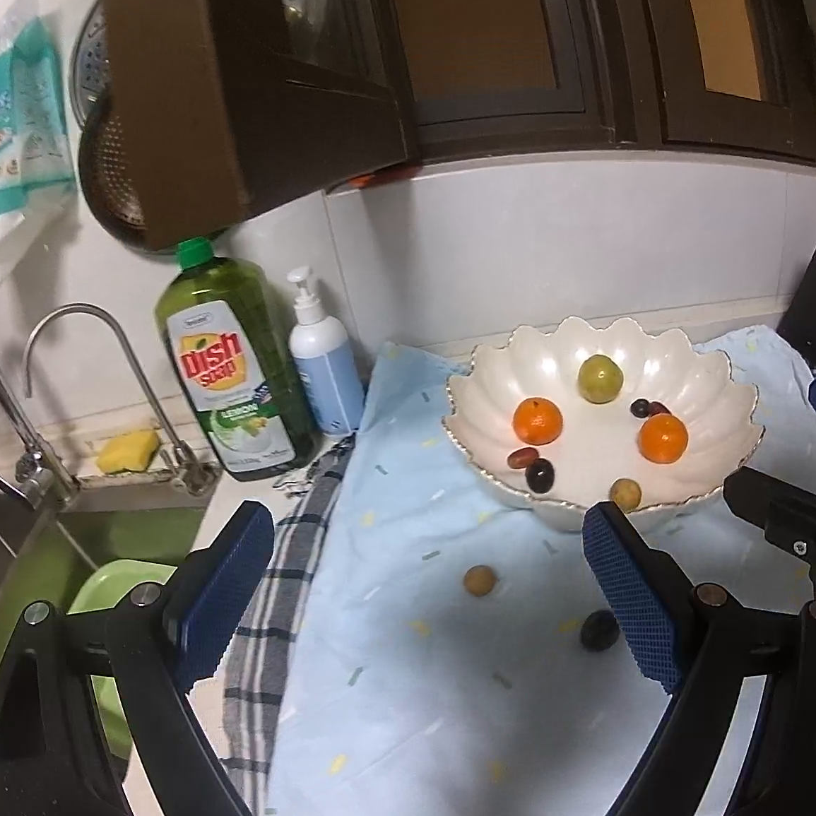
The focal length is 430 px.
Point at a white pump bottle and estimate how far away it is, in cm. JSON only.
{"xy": [323, 359], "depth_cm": 41.0}
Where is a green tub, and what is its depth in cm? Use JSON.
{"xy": [111, 586], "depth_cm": 47.3}
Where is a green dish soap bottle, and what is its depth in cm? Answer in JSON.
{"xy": [236, 367], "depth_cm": 36.3}
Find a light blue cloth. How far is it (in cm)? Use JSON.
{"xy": [433, 670], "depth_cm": 23.6}
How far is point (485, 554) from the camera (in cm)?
31.0
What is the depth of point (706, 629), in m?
0.058
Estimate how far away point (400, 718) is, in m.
0.208
